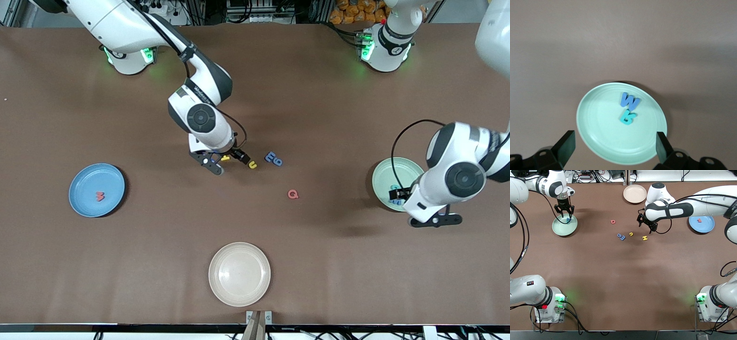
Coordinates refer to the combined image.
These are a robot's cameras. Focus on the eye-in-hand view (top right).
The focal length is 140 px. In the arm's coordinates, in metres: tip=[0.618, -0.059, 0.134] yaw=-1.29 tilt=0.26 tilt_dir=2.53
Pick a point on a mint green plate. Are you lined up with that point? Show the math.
Mint green plate: pixel (598, 134)
Spot straight below the gripper: (632, 100)
Offset right in the image ≈ -0.085 m
Offset up in the image ≈ -0.095 m
Image right, in the arm's axes = (cos(yaw), sin(yaw)) = (cos(-1.29), sin(-1.29)) = (0.277, -0.961)
Image up, in the arm's axes = (-sin(yaw), cos(yaw)) = (0.961, 0.277)
Move = offset right × image right + offset up × image up = -0.085 × (0.277, -0.961) + (-0.095) × (0.961, 0.277) = (-0.115, 0.055) m
Target = tip + move = (0.618, -0.059) + (-0.115, 0.055) = (0.503, -0.004) m
Length of the move = √((-0.115)² + 0.055²) = 0.127 m
Lined up (within 0.02 m)? 0.127 ≥ 0.02, so no
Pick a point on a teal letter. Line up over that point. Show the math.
Teal letter: pixel (627, 117)
Spot straight below the gripper: (632, 100)
Offset right in the image ≈ -0.012 m
Offset up in the image ≈ -0.040 m
Image right, in the arm's axes = (cos(yaw), sin(yaw)) = (cos(-1.29), sin(-1.29)) = (0.277, -0.961)
Image up, in the arm's axes = (-sin(yaw), cos(yaw)) = (0.961, 0.277)
Move = offset right × image right + offset up × image up = -0.012 × (0.277, -0.961) + (-0.040) × (0.961, 0.277) = (-0.042, 0.000) m
Target = tip + move = (0.618, -0.059) + (-0.042, 0.000) = (0.576, -0.059) m
Length of the move = √((-0.042)² + 0.000²) = 0.042 m
Already lined up (within 0.02 m)? 0.042 ≥ 0.02, so no
